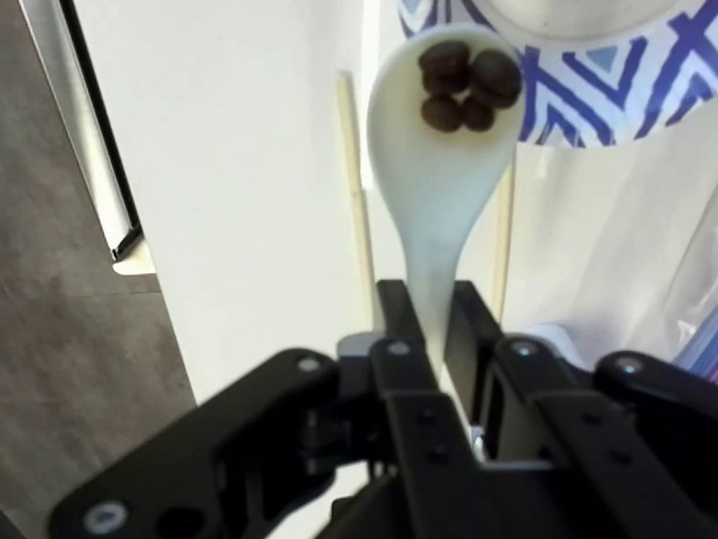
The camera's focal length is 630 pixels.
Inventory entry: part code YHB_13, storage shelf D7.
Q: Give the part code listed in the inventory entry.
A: YHB_13
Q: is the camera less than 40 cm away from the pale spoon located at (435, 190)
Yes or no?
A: Yes
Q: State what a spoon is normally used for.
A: Scooping, stirring or eating food
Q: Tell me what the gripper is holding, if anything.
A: The gripper is holding a white spoon by its handle.
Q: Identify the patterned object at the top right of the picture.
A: It looks like the rim of a white plate or bowl with a blue geometric pattern.
